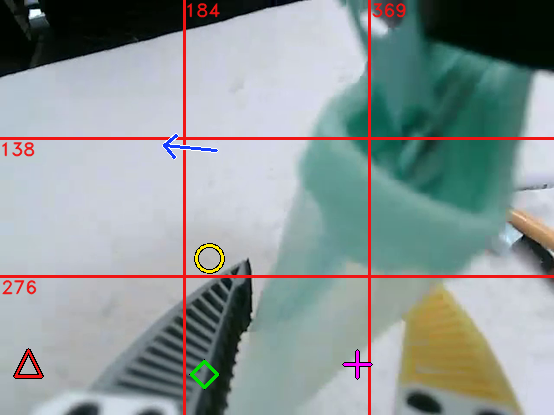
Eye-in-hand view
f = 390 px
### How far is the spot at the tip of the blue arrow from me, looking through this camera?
The depth is 14.8 inches.

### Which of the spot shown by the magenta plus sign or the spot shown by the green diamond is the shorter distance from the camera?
Looks like the spot shown by the green diamond.

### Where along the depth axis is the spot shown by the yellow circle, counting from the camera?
Around 11.9 inches.

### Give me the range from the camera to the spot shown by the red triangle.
Around 10.3 inches.

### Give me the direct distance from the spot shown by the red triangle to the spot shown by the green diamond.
Best guess: 9.5 inches.

